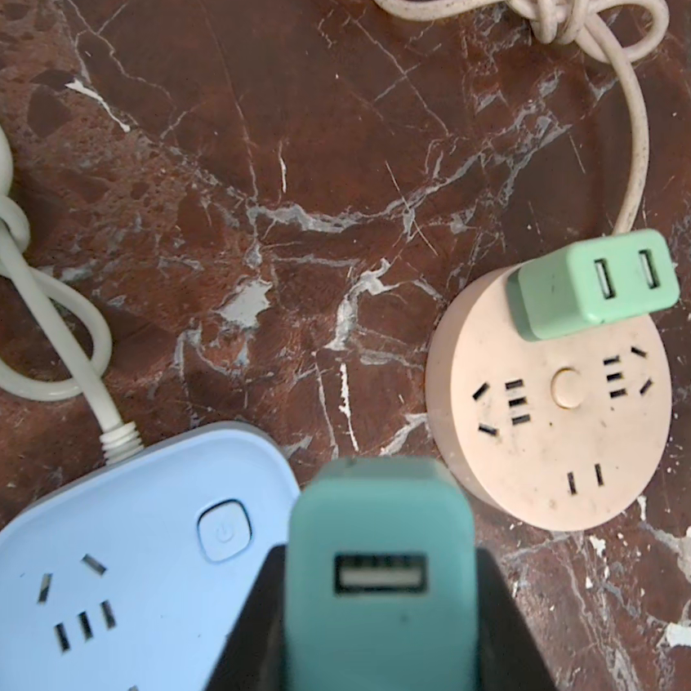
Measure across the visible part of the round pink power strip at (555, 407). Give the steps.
Physical span ≈ 10.4 cm
Edge pixels: (427, 361), (664, 447)
Span in pixels = √((664 - 427)² + (447 - 361)²) = 252 px
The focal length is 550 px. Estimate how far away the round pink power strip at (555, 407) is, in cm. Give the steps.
Distance from the camera = focal length · physical span / span in pixels = 550 · 10.4 / 252 = 22.7 cm
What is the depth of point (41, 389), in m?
0.184
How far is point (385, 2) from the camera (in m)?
0.244
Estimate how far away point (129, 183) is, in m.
0.212
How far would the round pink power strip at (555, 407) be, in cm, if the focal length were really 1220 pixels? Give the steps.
Distance from the camera = focal length · physical span / span in pixels = 1220 · 10.4 / 252 = 50.3 cm
